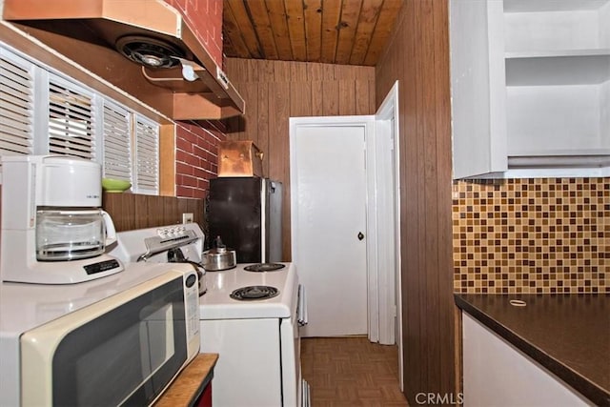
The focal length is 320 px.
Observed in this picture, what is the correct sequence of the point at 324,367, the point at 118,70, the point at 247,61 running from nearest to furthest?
the point at 118,70 < the point at 324,367 < the point at 247,61

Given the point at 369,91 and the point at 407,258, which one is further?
the point at 369,91

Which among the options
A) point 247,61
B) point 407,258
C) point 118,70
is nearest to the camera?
point 118,70

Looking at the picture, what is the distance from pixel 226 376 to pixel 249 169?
1.53 m

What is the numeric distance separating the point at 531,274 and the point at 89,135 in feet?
6.45

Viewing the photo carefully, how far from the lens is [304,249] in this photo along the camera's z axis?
3.09 m

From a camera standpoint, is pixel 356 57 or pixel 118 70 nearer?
pixel 118 70

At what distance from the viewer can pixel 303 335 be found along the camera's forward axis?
10.1ft

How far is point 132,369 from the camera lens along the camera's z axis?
0.69 m

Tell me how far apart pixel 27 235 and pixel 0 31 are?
0.65 metres

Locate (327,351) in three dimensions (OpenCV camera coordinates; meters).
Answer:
(0.20, 1.31, 2.81)

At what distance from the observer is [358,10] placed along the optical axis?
2100 mm

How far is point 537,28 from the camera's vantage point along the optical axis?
1203 millimetres

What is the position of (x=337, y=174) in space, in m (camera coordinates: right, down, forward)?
(0.32, -0.28, 3.10)

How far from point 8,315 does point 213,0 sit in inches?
73.2

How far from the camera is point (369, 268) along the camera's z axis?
3023 mm

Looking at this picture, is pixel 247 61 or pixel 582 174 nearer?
pixel 582 174

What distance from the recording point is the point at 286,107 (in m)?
3.04

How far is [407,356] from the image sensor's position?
208 centimetres

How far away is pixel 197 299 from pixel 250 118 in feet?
7.56

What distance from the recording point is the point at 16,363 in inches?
18.4

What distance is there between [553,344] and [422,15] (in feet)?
5.25

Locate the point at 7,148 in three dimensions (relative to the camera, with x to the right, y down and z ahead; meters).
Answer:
(-0.94, -0.18, 1.00)
